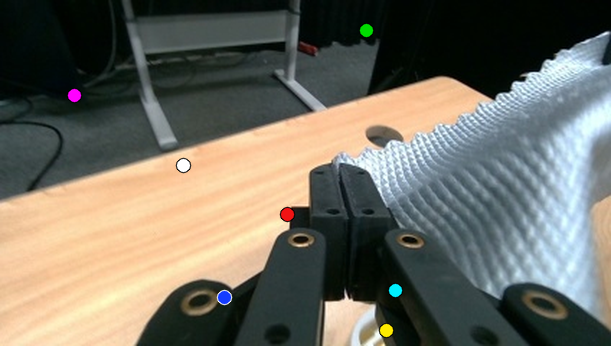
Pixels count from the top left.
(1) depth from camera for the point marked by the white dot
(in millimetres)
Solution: 322
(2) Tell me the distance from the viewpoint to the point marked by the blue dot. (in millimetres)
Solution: 57
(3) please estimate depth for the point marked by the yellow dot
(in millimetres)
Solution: 70
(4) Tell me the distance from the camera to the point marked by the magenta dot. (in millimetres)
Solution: 1204
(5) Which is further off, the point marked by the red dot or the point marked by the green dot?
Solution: point marked by the green dot
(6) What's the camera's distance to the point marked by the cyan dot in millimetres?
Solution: 65
